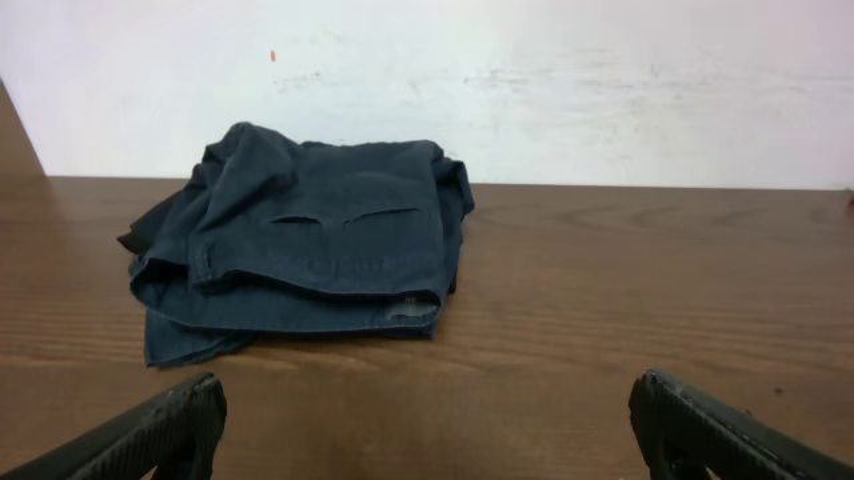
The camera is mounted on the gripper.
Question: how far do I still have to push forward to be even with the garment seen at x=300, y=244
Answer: approximately 20 centimeters

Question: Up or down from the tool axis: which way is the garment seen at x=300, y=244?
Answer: down

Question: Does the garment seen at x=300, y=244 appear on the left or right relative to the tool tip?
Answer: left

